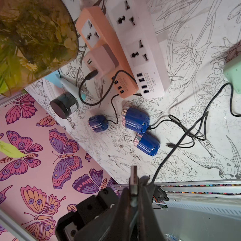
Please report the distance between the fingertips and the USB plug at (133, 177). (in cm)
1.5 cm
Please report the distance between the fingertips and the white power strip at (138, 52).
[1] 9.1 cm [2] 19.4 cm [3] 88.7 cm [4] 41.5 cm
2
